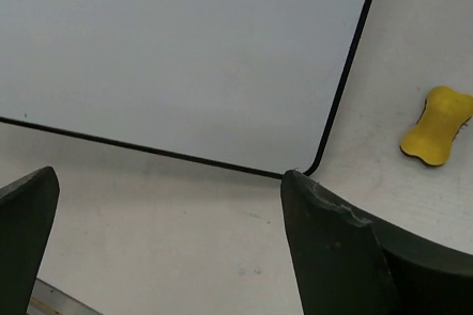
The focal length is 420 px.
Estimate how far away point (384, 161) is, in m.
0.397
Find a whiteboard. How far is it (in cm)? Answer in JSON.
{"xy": [133, 6], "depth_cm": 34.0}
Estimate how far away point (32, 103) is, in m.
0.377
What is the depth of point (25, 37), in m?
0.358
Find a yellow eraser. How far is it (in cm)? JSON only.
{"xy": [438, 125], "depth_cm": 37.0}
